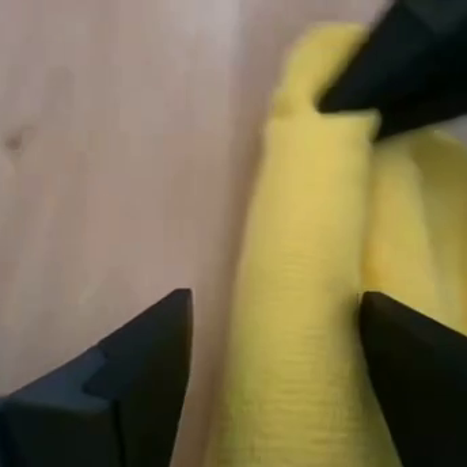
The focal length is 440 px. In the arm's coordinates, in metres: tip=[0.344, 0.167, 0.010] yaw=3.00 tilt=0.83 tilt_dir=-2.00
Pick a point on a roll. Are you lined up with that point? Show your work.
Roll: at (314, 326)
Going straight down, the gripper lands at: (283, 320)
Gap right in the picture ≈ 0.005 m
Gap up in the picture ≈ -0.002 m
Picture right, in the arm's axes = (cos(yaw), sin(yaw)) = (cos(3.00), sin(3.00)) = (-0.990, 0.141)
Picture up, in the arm's axes = (-sin(yaw), cos(yaw)) = (-0.141, -0.990)
Move = gap right × picture right + gap up × picture up = 0.005 × (-0.990, 0.141) + (-0.002) × (-0.141, -0.990) = (-0.005, 0.003) m
Target = tip + move = (0.344, 0.167) + (-0.005, 0.003) = (0.339, 0.170) m
Length of the move = √((-0.005)² + 0.003²) = 0.006 m
Lined up (within 0.02 m)? 0.006 < 0.02, so yes
